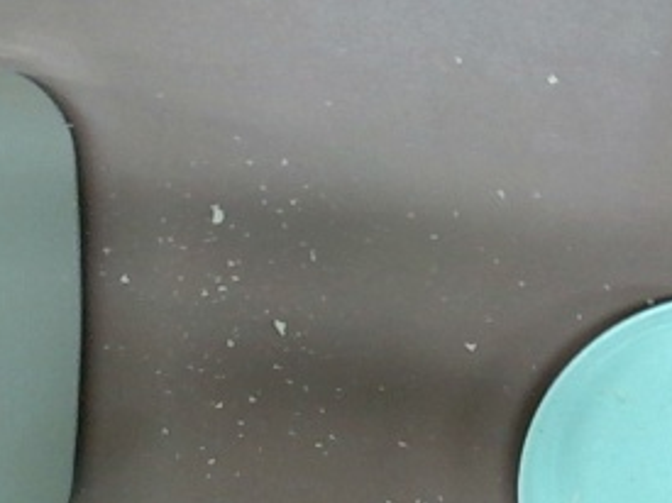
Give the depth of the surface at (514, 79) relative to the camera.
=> The depth is 46.4 centimetres.
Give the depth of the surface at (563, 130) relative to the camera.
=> The depth is 46.7 centimetres.
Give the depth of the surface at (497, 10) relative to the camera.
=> The depth is 45.9 centimetres.
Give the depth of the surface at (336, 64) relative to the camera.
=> The depth is 47.0 centimetres.
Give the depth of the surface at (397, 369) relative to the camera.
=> The depth is 49.5 centimetres.
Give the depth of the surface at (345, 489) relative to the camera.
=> The depth is 50.8 centimetres.
